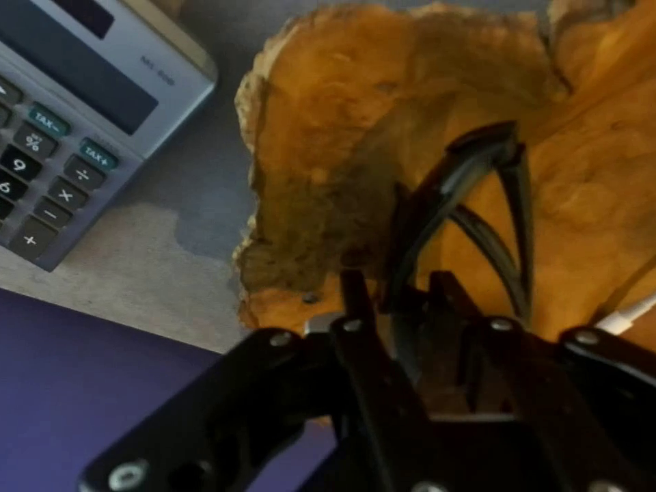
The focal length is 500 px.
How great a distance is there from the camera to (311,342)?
0.421 feet

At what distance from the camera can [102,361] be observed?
280 millimetres

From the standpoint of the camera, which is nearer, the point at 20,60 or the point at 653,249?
the point at 20,60

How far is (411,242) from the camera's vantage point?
15.8cm

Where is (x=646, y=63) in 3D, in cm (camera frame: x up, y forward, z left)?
(5.5, 15.6, -9.5)

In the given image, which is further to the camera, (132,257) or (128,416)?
(128,416)

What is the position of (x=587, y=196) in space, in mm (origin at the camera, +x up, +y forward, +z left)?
(19, 195, -98)

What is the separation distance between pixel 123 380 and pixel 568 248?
24.1 centimetres

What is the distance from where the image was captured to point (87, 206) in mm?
206

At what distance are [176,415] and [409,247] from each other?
0.299 feet

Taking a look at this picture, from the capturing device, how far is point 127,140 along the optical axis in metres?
0.181

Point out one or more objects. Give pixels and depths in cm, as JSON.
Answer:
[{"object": "sunglasses", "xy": [437, 206], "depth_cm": 14.9}]

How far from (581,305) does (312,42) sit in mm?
167

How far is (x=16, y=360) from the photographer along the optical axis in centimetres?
26.8

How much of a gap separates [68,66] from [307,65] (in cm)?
8.8

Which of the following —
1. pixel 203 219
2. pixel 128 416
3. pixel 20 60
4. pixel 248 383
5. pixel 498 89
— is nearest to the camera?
pixel 248 383

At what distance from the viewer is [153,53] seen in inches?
6.12

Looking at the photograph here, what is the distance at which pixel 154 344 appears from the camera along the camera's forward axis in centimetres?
29.0
